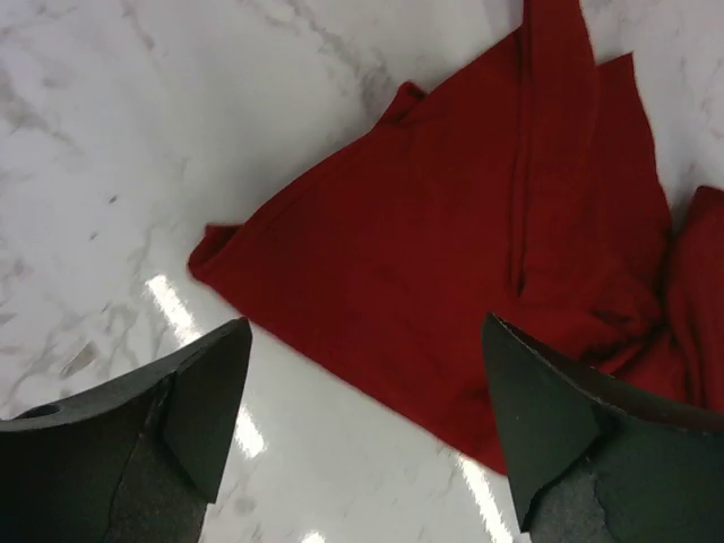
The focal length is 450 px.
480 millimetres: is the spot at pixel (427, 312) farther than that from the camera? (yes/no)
No

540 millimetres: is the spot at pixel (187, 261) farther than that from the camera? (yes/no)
No

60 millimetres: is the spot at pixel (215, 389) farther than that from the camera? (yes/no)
Yes

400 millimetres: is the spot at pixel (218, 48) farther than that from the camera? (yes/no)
No

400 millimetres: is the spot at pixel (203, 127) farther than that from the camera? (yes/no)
No

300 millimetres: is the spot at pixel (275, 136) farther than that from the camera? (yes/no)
No

